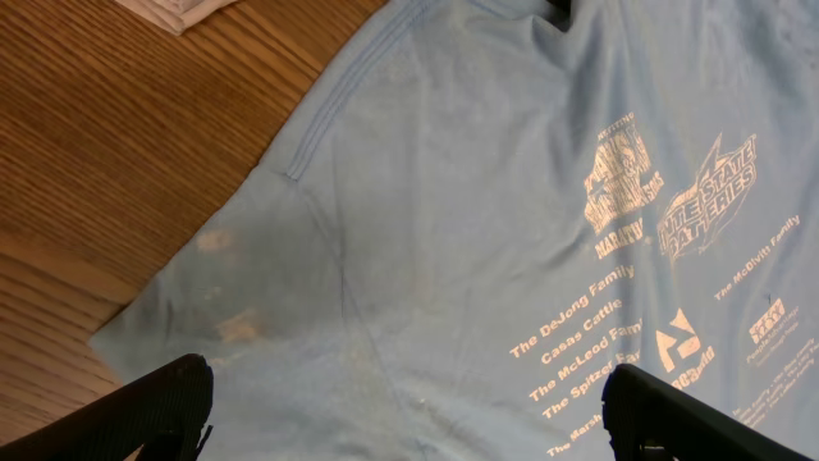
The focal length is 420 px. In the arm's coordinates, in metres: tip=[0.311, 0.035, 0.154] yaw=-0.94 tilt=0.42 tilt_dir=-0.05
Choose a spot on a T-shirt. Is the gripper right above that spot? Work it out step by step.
T-shirt: at (516, 219)
Going straight down, the gripper lands at: (336, 253)
Error right in the picture: about 0.117 m
Error up in the picture: about 0.019 m
Picture right, in the arm's axes = (cos(yaw), sin(yaw)) = (cos(-0.94), sin(-0.94)) = (0.590, -0.808)
Picture up, in the arm's axes = (-sin(yaw), cos(yaw)) = (0.808, 0.590)
Move = error right * picture right + error up * picture up = 0.117 * (0.590, -0.808) + 0.019 * (0.808, 0.590) = (0.084, -0.083) m
New position = tip + move = (0.311, 0.035) + (0.084, -0.083) = (0.395, -0.048) m
Distance to move = sqrt(0.084^2 + (-0.083)^2) = 0.118 m
Lined up (within 0.02 m)? 0.118 >= 0.02, so no
